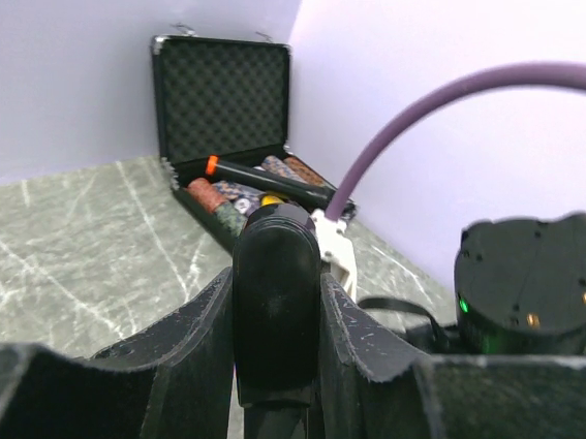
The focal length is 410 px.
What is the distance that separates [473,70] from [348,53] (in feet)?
0.77

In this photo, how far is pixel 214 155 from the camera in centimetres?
74.5

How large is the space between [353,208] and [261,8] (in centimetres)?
40.5

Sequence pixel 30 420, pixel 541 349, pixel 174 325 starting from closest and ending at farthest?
pixel 30 420, pixel 174 325, pixel 541 349

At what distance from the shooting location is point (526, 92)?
601 mm

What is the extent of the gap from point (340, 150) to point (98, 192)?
463 millimetres

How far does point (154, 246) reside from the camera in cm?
58.4

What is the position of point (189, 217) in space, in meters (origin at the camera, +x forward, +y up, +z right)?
(0.660, 0.003, -0.168)

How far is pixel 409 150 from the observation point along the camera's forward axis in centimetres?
74.4

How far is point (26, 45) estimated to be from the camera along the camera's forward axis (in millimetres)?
512

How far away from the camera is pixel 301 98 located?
0.86 metres

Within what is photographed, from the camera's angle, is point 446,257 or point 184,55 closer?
point 184,55

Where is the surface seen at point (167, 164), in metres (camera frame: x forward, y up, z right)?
(0.669, 0.090, -0.205)

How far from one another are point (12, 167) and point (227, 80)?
0.36m

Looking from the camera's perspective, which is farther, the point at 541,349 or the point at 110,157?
the point at 110,157

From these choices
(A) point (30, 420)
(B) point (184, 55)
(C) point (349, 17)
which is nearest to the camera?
(A) point (30, 420)

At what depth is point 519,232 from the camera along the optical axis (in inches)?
6.71

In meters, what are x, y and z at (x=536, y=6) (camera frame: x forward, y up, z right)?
(0.564, 0.297, 0.341)

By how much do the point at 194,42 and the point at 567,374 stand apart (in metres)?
0.70

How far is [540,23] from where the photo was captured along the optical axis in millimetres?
568

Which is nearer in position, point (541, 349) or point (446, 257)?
point (541, 349)

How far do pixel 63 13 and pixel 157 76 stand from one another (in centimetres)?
13.9

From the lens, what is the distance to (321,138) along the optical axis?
0.86 metres
